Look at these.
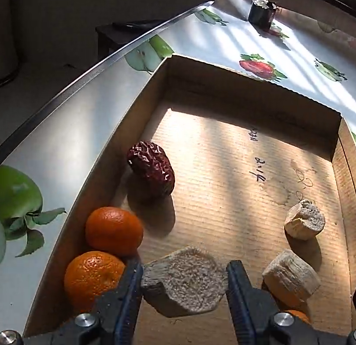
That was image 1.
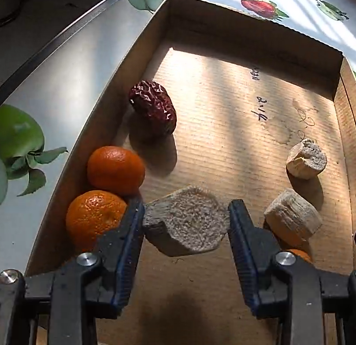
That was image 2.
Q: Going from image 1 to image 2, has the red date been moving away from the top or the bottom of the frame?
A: the bottom
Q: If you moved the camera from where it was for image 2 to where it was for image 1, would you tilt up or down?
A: up
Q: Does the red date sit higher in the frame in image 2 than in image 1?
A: yes
